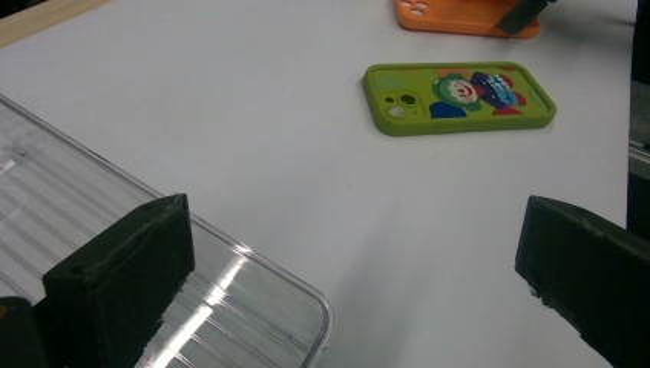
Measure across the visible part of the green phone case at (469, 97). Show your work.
True span ≈ 15.1 cm
Endpoints: (369, 101), (546, 94)
Span in pixels = sqrt((546 - 369)^2 + (101 - 94)^2) = 177 px
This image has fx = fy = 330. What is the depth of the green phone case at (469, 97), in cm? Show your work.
Distance = focal length * true span / span in pixels = 330 * 15.1 / 177 = 28.2 cm
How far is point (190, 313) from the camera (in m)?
0.167
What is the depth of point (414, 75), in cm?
28.3
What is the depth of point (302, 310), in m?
0.172
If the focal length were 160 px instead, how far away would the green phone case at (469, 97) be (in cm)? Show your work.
Distance = focal length * true span / span in pixels = 160 * 15.1 / 177 = 13.6 cm
